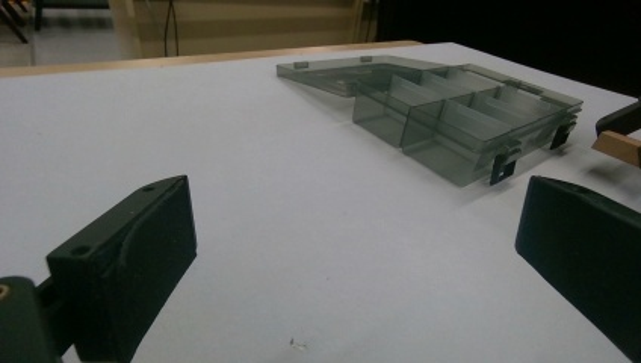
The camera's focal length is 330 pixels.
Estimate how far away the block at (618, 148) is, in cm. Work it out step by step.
Real size ≈ 1.9 cm
Opposite edges: (615, 157), (623, 134)
Size in pixels = √((623 − 615)² + (157 − 134)²) = 24 px
Distance from the camera = focal length × real size / size in pixels = 330 × 1.9 / 24 = 26.1 cm
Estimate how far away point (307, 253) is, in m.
0.178
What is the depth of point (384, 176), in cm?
24.8
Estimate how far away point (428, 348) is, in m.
0.141
